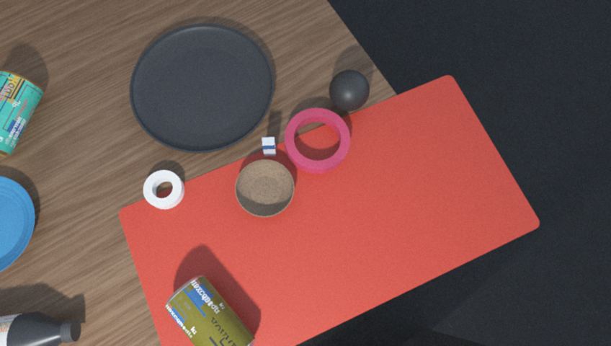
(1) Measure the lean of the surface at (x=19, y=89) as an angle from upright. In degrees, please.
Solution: 47°
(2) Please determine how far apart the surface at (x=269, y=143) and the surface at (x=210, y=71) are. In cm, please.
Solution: 19 centimetres
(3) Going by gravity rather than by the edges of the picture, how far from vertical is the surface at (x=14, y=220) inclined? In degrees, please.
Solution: 90°
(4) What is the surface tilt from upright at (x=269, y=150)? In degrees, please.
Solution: 0°
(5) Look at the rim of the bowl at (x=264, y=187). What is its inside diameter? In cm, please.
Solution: 9 centimetres
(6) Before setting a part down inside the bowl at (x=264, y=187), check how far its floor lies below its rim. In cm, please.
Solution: 2 centimetres
